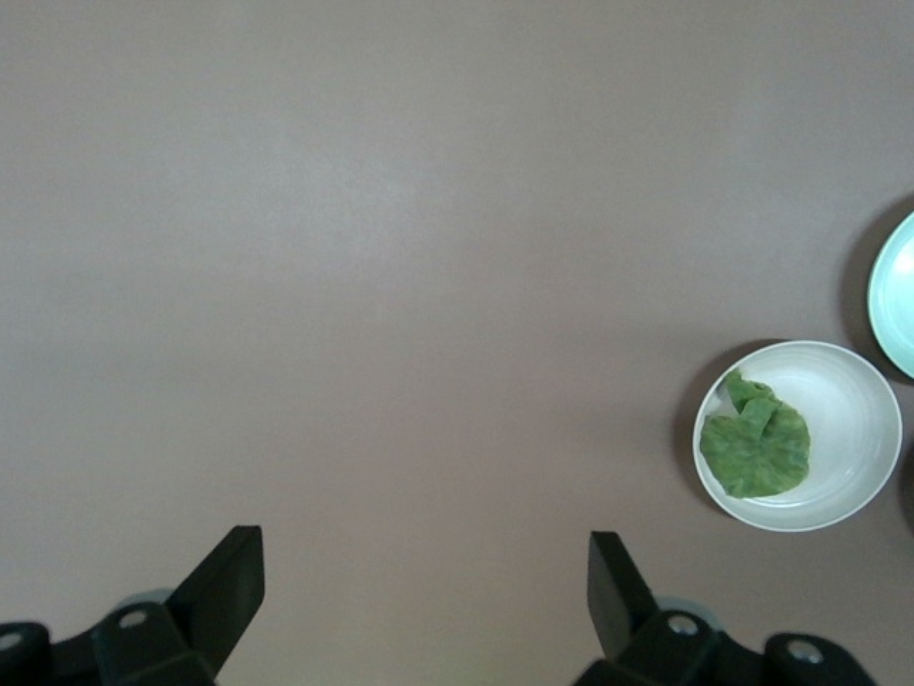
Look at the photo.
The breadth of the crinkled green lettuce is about 4 inches.
